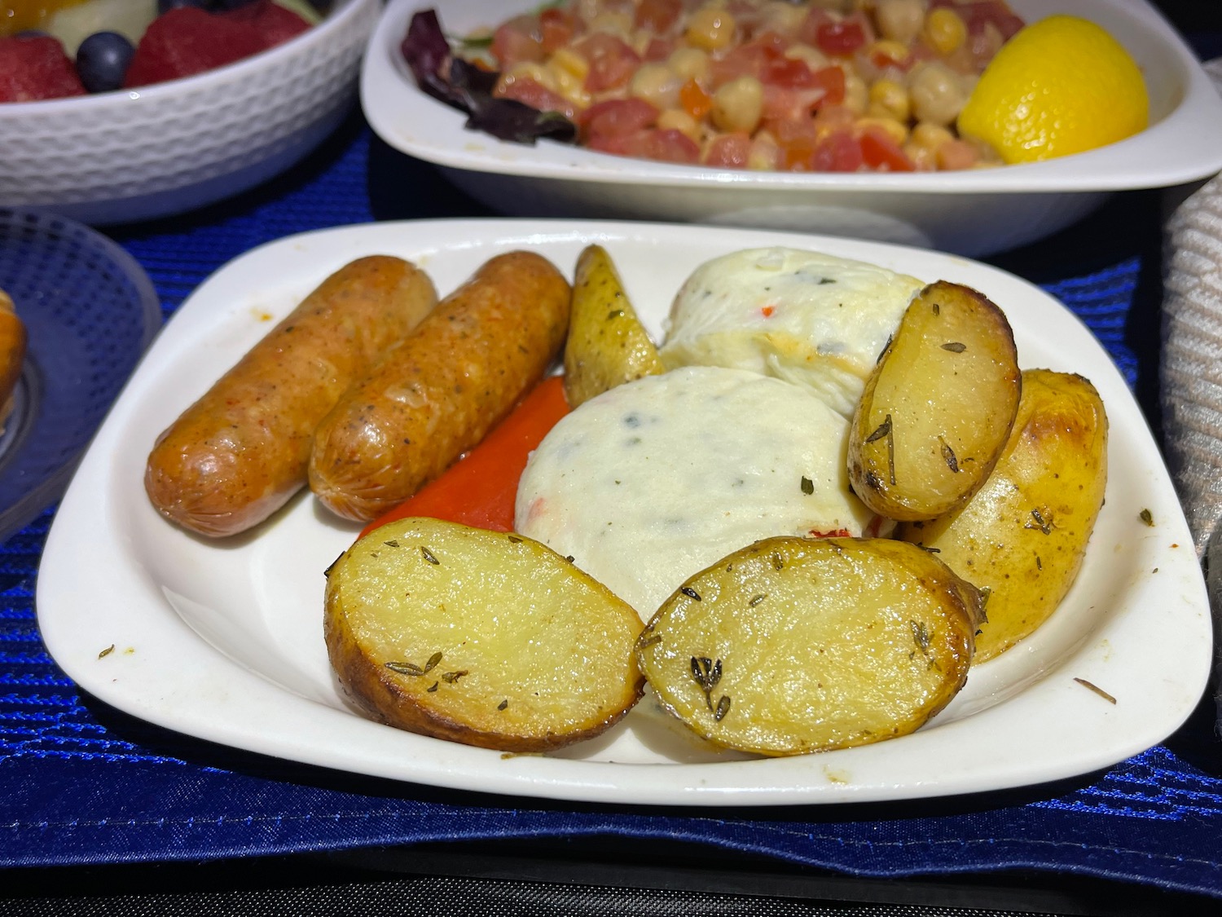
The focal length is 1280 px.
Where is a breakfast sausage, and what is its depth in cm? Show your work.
Position in the image: (281, 400)
Endpoints: (169, 518), (408, 263)
Apparent span = √((408 - 169)² + (518 - 263)²) = 349 px
Physical span ≈ 6.8 cm
Depth = focal length × physical span / apparent span = 1280 × 6.8 / 349 = 24.9 cm
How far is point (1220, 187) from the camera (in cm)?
27.8
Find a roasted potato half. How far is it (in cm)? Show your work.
Position in the image: (813, 643)
Endpoints: (642, 665), (977, 623)
Apparent span = √((977 - 642)² + (665 - 623)²) = 338 px
Physical span ≈ 5.3 cm
Depth = focal length × physical span / apparent span = 1280 × 5.3 / 338 = 20.1 cm
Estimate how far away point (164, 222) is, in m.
0.340
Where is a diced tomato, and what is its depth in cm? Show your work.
Position in the image: (649, 146)
Endpoints: (589, 141), (699, 149)
Apparent span = √((699 - 589)² + (149 - 141)²) = 110 px
Physical span ≈ 2.7 cm
Depth = focal length × physical span / apparent span = 1280 × 2.7 / 110 = 31.4 cm
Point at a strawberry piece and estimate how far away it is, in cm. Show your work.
Position in the image: (190, 46)
Endpoints: (132, 60), (258, 29)
Apparent span = √((258 - 132)² + (60 - 29)²) = 130 px
Physical span ≈ 3.2 cm
Depth = focal length × physical span / apparent span = 1280 × 3.2 / 130 = 31.5 cm
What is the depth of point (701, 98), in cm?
33.3
